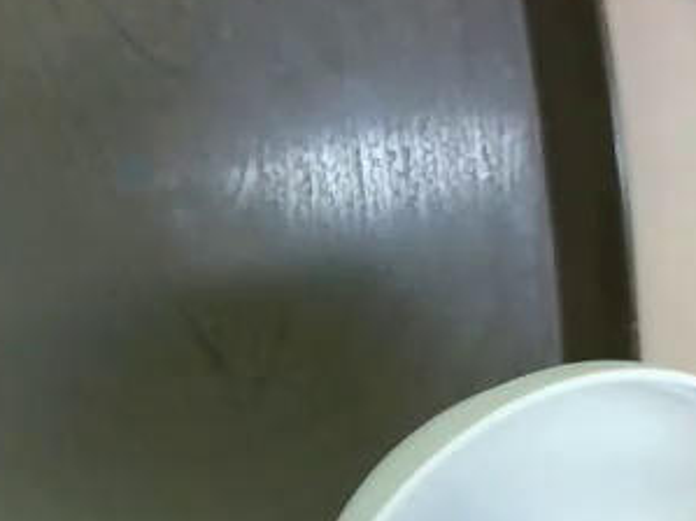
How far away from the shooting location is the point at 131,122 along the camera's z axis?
0.260m

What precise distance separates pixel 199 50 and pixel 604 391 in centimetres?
17.7

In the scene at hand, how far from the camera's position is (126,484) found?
0.275 meters

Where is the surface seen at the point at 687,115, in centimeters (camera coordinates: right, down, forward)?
(12.6, -5.6, 29.5)

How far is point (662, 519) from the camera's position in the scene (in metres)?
0.146

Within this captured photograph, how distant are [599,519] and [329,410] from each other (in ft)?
0.484

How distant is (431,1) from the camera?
0.272m

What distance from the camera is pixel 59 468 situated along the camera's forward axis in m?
0.270

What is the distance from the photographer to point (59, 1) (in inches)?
9.91

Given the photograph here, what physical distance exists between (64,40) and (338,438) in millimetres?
161

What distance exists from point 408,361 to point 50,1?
0.169 m

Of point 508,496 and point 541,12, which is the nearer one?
point 508,496

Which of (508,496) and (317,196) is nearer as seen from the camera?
(508,496)

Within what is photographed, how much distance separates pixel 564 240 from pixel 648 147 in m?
0.049

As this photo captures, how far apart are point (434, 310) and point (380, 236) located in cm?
3.2

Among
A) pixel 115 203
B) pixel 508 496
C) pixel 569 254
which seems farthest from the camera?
pixel 569 254

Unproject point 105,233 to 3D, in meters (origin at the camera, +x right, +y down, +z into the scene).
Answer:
(-0.077, -0.009, 0.263)

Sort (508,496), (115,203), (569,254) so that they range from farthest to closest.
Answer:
(569,254), (115,203), (508,496)

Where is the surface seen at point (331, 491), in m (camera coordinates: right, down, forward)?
(-0.005, 0.081, 0.287)

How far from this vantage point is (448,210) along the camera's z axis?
28.1 centimetres

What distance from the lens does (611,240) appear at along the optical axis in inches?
10.77

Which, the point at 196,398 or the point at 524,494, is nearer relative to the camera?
the point at 524,494

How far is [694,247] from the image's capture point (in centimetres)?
30.1
